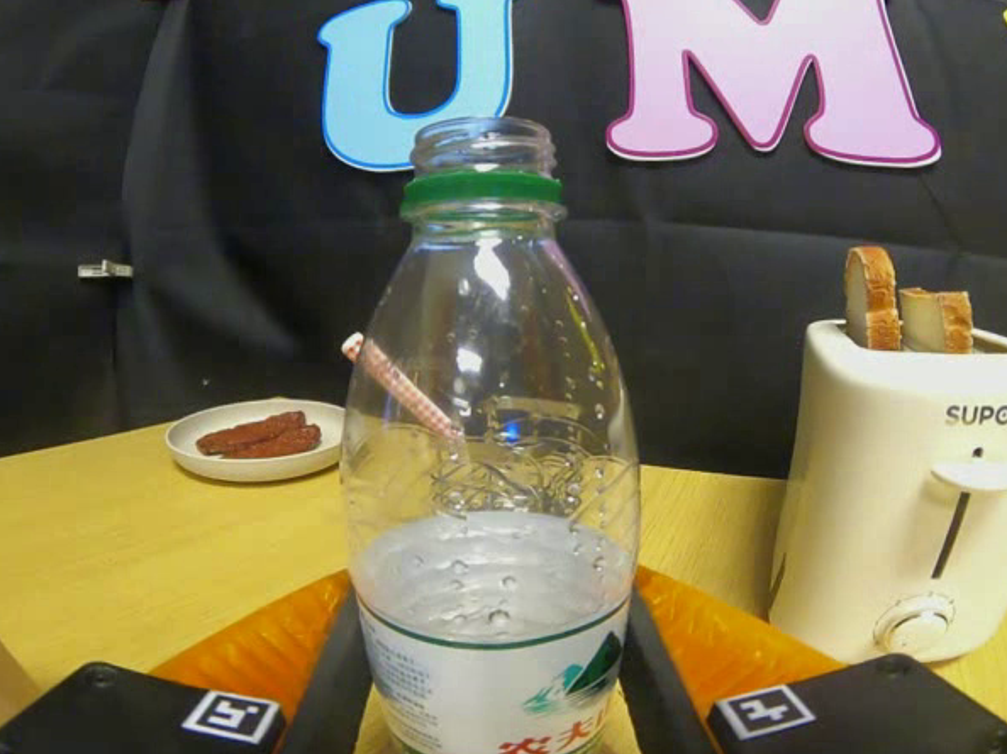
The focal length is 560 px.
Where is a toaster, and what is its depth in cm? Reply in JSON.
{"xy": [938, 429], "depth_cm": 14.4}
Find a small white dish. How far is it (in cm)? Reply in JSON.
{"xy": [222, 468], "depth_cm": 42.0}
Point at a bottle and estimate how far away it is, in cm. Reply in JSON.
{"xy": [487, 446], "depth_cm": 9.3}
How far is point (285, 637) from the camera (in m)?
0.10
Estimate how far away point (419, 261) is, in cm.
10.3
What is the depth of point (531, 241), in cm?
10.3
